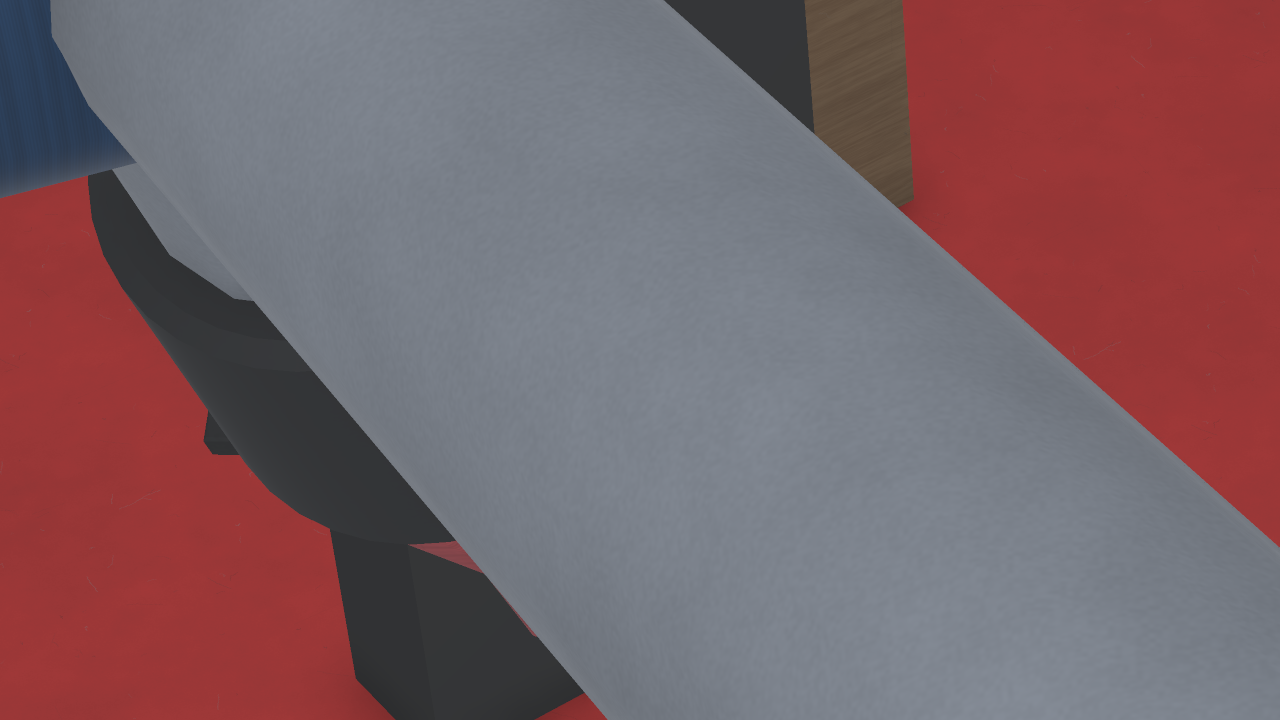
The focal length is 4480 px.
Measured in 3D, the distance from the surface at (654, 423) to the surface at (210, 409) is 24.1 cm.
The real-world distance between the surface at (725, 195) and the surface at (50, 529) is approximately 188.4 cm.
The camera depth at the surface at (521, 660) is 210.3 cm.
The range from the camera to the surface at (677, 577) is 38.8 cm.
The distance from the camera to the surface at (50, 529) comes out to 227.1 cm.
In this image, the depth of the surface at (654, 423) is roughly 39.6 cm.
